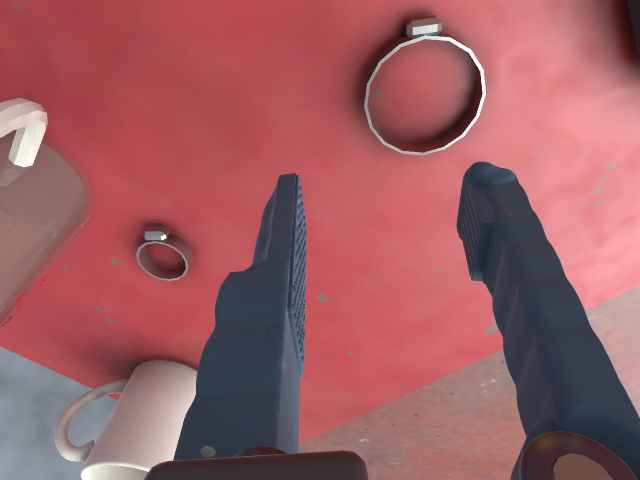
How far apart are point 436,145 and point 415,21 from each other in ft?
0.21

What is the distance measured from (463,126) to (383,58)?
5.9cm

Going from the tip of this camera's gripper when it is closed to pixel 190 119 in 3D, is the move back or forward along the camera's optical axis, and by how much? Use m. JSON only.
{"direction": "forward", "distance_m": 0.029}

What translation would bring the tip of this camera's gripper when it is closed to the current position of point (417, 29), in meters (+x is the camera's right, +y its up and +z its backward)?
(0.053, 0.080, 0.017)

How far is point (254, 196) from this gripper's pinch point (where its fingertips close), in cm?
6.8

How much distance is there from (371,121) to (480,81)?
57 millimetres

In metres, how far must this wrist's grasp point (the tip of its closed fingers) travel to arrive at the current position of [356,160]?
0.06

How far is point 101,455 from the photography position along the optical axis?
0.30 metres

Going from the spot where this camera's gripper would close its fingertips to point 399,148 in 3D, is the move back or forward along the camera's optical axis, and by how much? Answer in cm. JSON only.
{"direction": "forward", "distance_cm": 2.1}

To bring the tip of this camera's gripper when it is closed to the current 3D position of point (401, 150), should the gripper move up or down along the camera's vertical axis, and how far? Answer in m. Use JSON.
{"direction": "up", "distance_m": 0.032}

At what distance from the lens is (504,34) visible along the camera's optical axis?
0.20 metres

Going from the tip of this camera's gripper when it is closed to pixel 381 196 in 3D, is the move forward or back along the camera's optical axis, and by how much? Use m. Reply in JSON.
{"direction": "forward", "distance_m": 0.051}

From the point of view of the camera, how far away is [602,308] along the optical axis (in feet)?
4.77

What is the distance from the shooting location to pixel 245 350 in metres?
0.10

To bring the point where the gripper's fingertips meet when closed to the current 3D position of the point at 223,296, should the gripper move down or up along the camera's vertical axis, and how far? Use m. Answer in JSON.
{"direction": "down", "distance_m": 0.036}

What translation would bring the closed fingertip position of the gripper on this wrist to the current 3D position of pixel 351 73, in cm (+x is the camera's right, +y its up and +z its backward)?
(2.5, 6.9, -0.8)

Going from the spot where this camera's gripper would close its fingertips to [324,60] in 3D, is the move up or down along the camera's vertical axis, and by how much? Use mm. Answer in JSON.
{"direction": "up", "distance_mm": 75}

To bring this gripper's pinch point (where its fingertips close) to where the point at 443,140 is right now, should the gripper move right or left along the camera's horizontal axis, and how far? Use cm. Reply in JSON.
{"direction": "right", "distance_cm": 7.7}

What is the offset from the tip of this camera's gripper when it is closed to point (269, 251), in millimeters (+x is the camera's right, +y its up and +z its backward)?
(-10, -22, 60)

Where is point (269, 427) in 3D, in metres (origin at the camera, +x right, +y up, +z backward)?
(-0.011, -0.041, -0.088)
